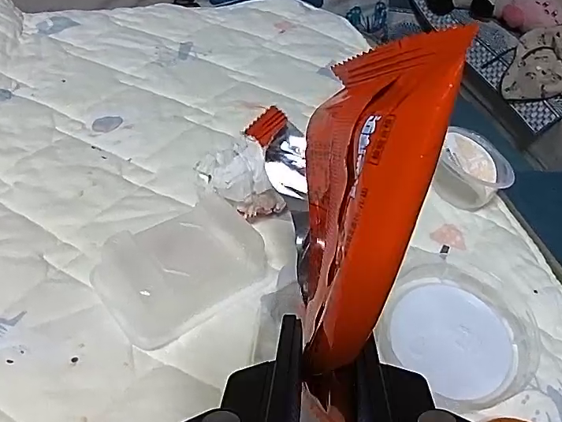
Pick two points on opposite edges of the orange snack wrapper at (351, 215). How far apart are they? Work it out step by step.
Actual size ~ 8.3 cm
Endpoints: (306, 369), (403, 39)
Size in the image = sqrt((403 - 306)**2 + (369 - 39)**2) = 344 px
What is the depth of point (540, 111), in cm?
98.4
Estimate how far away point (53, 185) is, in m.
0.27
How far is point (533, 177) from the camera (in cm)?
100.2
